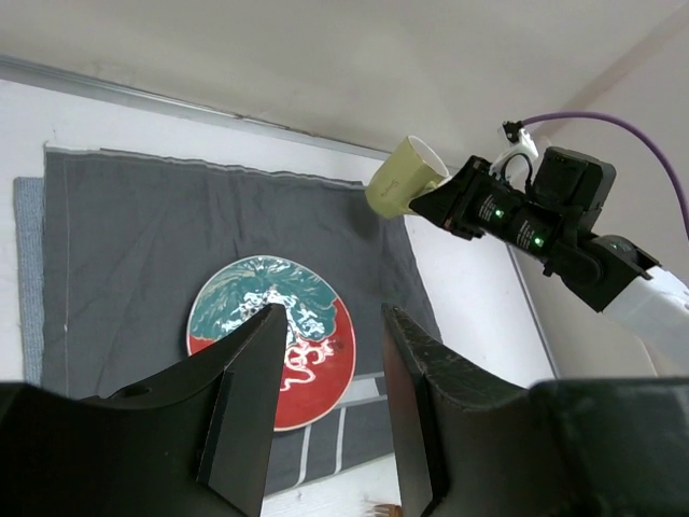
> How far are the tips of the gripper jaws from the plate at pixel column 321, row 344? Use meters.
0.410
